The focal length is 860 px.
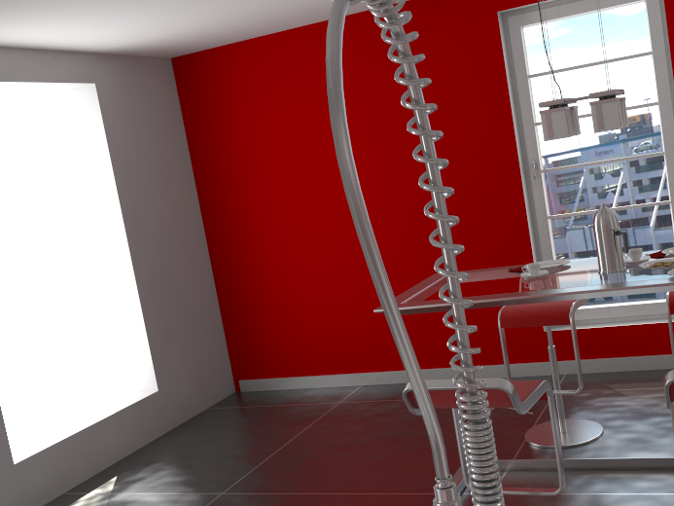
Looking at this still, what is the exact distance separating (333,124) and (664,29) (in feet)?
16.7

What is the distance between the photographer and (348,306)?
6269mm

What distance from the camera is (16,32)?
4.76 m

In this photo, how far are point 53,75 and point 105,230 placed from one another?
3.54 feet

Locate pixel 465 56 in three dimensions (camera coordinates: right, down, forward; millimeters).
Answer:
(838, -1277, 5605)

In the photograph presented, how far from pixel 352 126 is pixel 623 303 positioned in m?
2.19

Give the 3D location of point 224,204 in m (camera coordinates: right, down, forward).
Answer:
(-0.85, -0.36, 6.57)

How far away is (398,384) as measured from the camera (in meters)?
6.15

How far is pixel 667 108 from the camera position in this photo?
17.2 feet

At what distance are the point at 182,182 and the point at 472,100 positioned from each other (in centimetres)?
226

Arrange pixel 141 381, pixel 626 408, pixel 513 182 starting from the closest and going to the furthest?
pixel 626 408 < pixel 513 182 < pixel 141 381

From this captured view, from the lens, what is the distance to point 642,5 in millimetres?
5213

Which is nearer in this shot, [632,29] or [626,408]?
[626,408]

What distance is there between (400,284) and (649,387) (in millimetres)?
1835

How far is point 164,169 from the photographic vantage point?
6.33 m

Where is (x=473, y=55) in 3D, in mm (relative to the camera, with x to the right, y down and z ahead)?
(885, -1279, 5584)

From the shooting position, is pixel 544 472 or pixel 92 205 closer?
pixel 544 472

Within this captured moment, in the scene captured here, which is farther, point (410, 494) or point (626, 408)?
point (626, 408)

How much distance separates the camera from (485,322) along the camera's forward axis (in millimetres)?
5846

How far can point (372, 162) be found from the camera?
6.01 m

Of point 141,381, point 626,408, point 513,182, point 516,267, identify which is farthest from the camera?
point 141,381

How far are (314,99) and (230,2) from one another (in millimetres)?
1359

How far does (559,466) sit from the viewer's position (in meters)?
3.13
